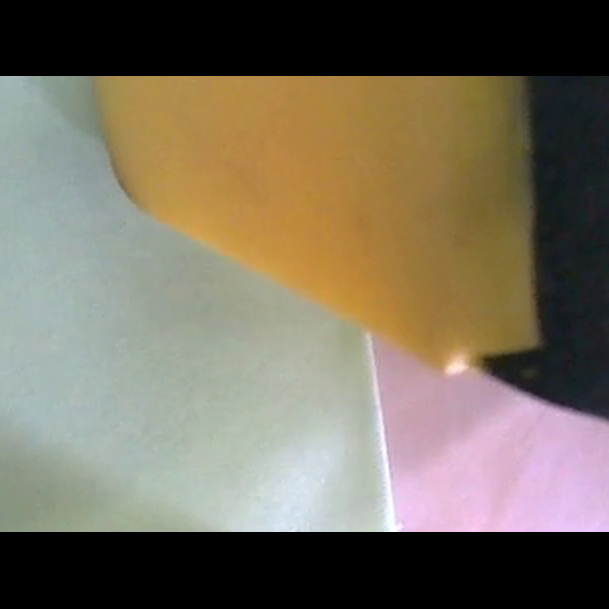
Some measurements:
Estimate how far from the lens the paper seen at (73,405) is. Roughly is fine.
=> 7 cm
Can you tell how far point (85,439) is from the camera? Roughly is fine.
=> 7 cm
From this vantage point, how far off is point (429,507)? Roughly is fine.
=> 10 cm
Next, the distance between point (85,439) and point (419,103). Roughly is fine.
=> 5 cm
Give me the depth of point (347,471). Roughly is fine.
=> 9 cm
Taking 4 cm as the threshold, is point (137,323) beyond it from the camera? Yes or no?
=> yes
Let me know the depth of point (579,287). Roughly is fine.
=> 4 cm
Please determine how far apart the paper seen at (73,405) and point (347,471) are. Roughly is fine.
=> 3 cm
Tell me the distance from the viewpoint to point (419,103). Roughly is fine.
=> 4 cm
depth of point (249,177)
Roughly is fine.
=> 5 cm
